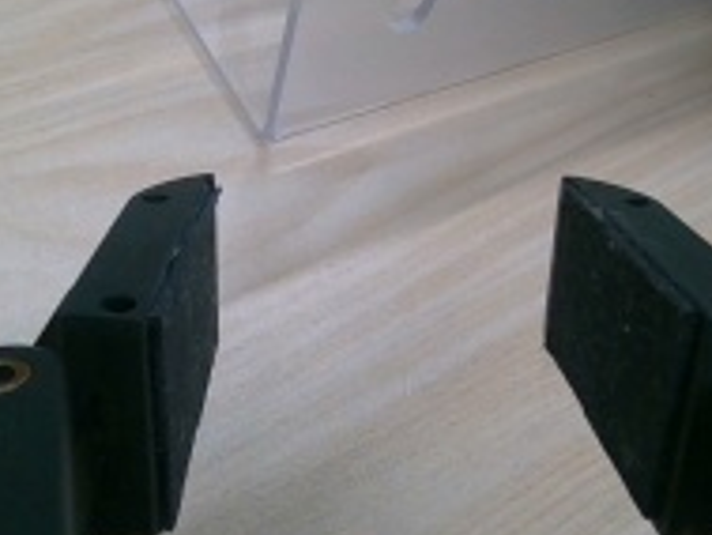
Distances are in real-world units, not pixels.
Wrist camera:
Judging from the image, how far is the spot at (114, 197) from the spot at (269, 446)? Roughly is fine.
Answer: 2 in
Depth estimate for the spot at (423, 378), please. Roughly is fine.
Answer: 6 in
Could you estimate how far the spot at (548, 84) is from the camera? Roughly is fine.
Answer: 8 in
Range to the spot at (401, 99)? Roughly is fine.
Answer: 8 in
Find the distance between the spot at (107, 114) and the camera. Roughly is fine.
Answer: 7 in
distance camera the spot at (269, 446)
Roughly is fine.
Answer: 6 in
